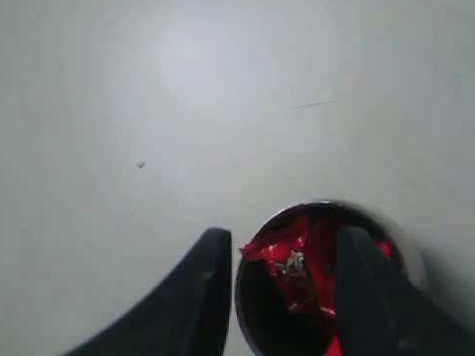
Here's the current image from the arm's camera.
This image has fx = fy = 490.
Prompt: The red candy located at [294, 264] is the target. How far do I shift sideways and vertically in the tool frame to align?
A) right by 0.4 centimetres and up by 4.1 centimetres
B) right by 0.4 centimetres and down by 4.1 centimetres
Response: B

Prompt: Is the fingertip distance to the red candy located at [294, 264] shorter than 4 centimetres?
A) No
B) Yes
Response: A

